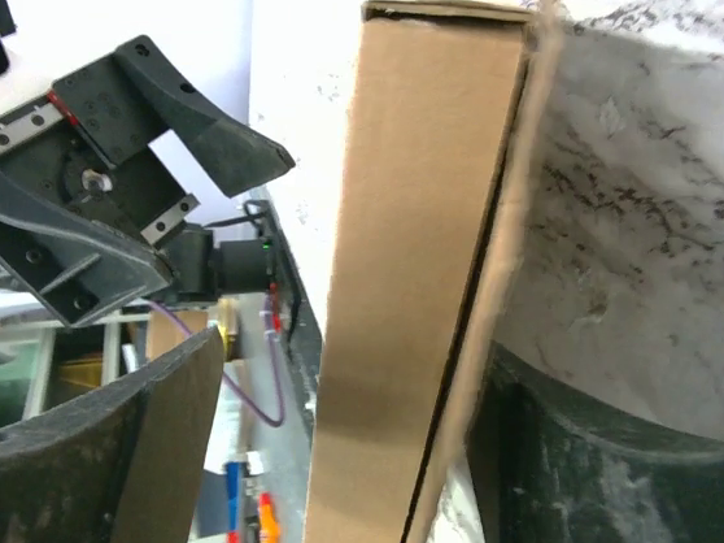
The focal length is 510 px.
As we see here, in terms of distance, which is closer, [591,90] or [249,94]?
[591,90]

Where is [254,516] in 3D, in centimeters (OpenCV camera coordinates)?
(-19.3, 44.1, 91.4)

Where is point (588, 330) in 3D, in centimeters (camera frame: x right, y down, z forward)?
(7.1, 1.8, 15.9)

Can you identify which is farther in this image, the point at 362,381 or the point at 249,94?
the point at 249,94

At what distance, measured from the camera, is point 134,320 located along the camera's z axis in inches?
107.70

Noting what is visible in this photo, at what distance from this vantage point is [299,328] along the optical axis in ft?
1.72

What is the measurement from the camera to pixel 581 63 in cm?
15.5

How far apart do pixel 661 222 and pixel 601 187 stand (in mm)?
23

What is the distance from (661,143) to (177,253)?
473 mm

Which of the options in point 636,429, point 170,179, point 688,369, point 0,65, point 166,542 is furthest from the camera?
point 170,179

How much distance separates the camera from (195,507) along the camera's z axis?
4.60 inches

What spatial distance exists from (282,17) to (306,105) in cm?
13.7

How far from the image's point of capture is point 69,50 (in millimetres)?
655

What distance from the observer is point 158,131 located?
0.30 meters

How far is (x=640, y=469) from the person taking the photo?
50 mm

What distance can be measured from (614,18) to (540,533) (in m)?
0.14

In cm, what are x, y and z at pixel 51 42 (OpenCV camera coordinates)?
(-39.7, -29.2, 64.4)

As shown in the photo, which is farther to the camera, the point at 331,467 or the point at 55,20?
the point at 55,20

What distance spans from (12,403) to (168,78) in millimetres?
2782

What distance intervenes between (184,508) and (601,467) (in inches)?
3.43

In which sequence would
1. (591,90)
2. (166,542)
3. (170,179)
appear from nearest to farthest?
1. (166,542)
2. (591,90)
3. (170,179)

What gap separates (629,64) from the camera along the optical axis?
13.9cm

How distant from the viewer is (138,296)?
8.80 inches
